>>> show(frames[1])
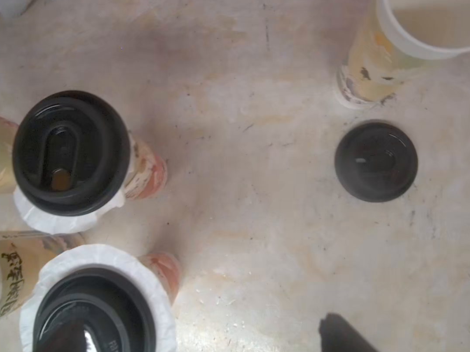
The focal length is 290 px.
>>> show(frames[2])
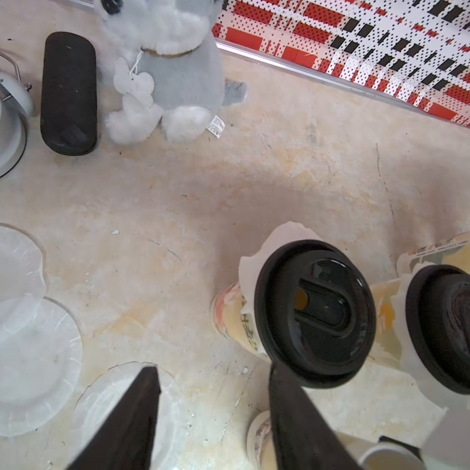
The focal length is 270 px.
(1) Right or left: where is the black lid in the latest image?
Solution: Right.
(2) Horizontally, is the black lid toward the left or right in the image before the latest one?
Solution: Left.
